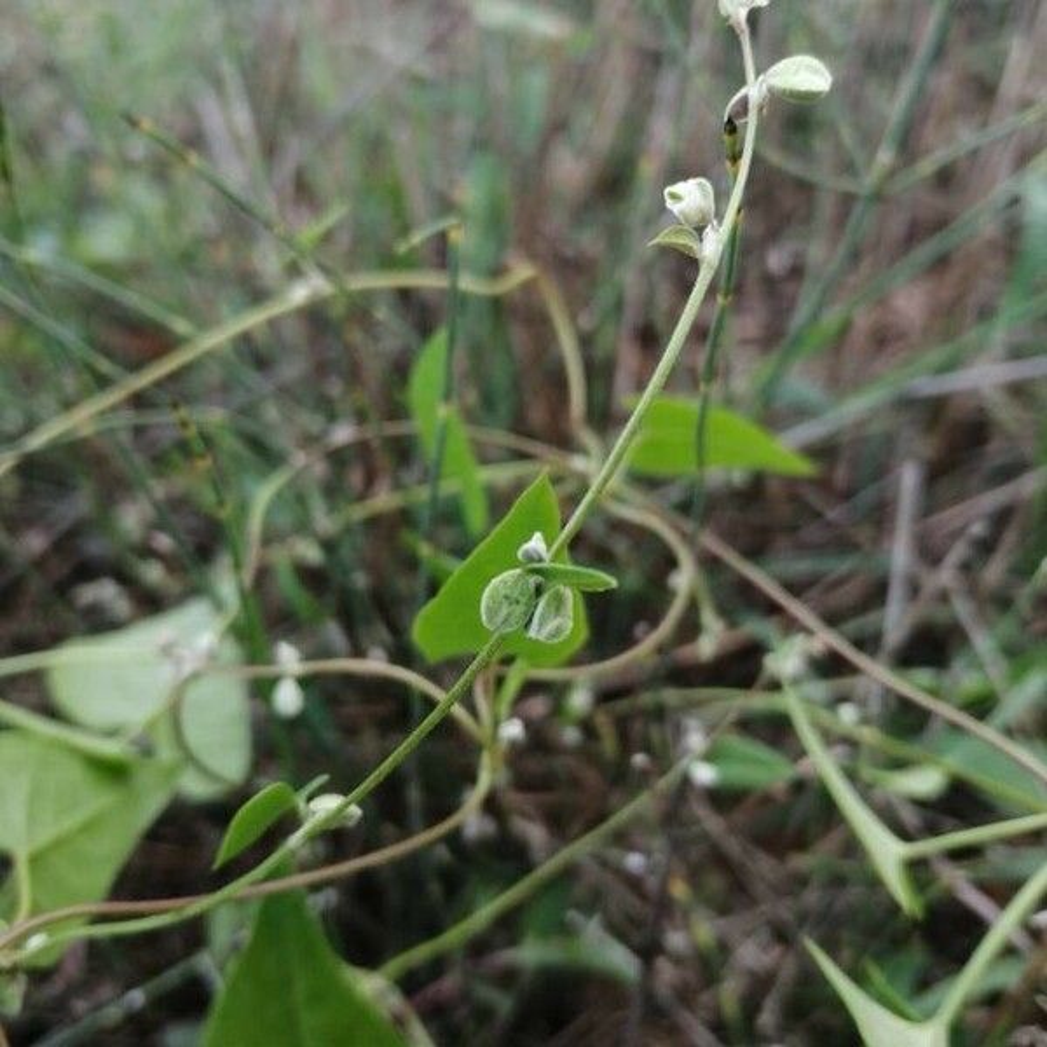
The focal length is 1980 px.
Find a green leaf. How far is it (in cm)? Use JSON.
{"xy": [859, 814], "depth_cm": 15.4}
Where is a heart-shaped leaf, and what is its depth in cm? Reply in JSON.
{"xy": [147, 686], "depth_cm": 19.7}
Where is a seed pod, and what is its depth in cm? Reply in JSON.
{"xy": [508, 601], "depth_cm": 12.9}
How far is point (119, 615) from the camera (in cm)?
23.1
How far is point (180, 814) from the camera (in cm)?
21.5
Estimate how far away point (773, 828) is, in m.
0.212
